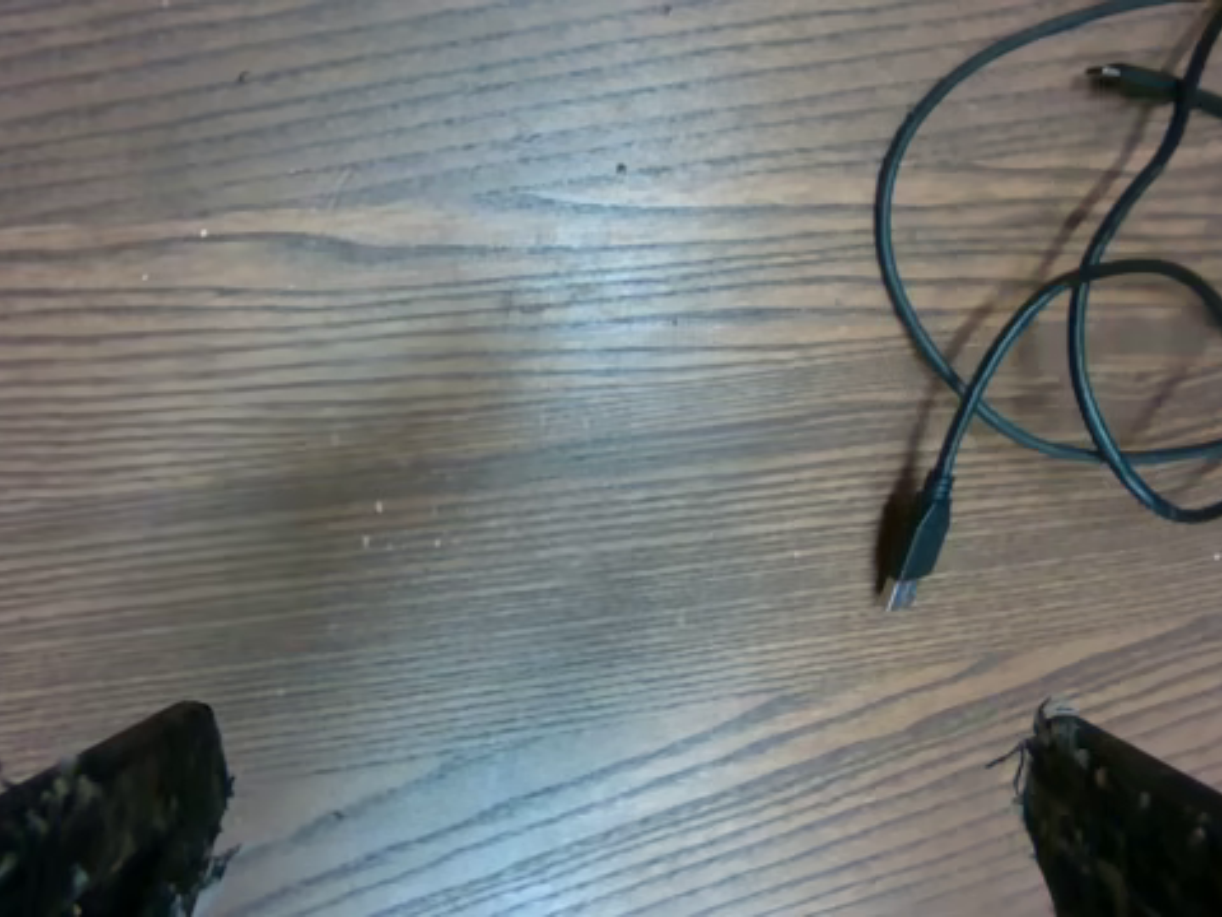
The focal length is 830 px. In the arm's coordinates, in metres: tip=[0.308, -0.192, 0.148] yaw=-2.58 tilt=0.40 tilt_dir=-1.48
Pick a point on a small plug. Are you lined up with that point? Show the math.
Small plug: at (912, 564)
Spot straight below the gripper: (531, 520)
Gap right in the image: about 0.117 m
Gap up in the image: about -0.015 m
Image right, in the arm's axes = (cos(yaw), sin(yaw)) = (cos(-2.58), sin(-2.58)) = (-0.846, -0.533)
Image up, in the arm's axes = (-sin(yaw), cos(yaw)) = (0.533, -0.846)
Move = gap right * image right + gap up * image up = 0.117 * (-0.846, -0.533) + (-0.015) * (0.533, -0.846) = (-0.107, -0.050) m
Target = tip + move = (0.308, -0.192) + (-0.107, -0.050) = (0.201, -0.242) m
Distance to move = sqrt((-0.107)^2 + (-0.050)^2) = 0.118 m
Lined up (within 0.02 m)? 0.118 >= 0.02, so no
